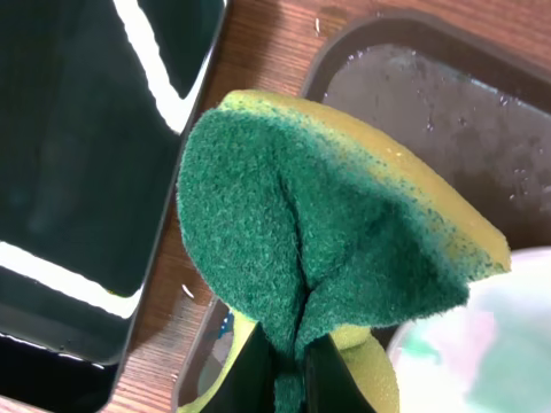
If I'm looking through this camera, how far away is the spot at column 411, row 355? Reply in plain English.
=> I'd say 22.6 cm.
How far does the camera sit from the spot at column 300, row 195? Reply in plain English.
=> Roughly 8.6 cm.
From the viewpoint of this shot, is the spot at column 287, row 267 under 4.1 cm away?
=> no
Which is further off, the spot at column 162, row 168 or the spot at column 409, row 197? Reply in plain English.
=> The farther one is the spot at column 162, row 168.
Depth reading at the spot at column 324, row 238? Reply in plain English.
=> 8.5 cm.
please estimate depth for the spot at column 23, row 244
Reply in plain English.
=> Close to 23.9 cm.
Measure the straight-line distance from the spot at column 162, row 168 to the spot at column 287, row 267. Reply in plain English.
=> Roughly 15.7 cm.
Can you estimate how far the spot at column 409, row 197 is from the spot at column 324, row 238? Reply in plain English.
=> approx 2.1 cm
